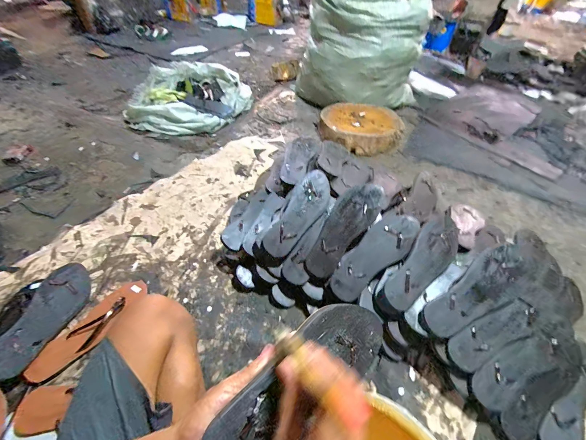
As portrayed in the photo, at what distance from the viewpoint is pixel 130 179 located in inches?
40.90

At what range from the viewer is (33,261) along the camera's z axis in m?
0.72

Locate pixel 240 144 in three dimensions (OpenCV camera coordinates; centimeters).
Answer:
(-22.8, -32.5, 117.9)

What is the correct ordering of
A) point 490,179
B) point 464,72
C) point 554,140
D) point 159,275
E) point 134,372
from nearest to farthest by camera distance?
point 134,372, point 159,275, point 490,179, point 554,140, point 464,72

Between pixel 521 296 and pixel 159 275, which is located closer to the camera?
pixel 521 296

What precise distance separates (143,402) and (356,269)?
1.475 ft

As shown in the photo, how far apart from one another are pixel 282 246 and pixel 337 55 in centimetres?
104.2

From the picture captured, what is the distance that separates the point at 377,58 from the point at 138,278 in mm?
1260

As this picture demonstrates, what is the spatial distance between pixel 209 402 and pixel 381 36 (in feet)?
4.48

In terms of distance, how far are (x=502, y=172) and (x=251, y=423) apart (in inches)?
52.27

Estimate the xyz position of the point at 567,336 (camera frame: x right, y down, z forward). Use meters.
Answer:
(0.540, 0.229, 0.537)

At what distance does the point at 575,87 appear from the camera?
1.73 meters

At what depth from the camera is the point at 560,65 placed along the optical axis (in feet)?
6.02

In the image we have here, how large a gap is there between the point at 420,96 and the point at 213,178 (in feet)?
4.21

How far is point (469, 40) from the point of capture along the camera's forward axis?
72.96 inches

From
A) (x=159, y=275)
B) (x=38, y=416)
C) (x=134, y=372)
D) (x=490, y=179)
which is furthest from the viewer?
(x=490, y=179)

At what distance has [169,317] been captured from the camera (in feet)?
1.49

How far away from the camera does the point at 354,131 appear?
1190 mm

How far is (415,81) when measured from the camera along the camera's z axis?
1.57 meters

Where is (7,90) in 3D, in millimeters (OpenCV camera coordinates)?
(-1562, -708, 1496)

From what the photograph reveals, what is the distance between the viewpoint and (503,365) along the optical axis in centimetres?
52.4

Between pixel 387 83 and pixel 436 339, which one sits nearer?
pixel 436 339
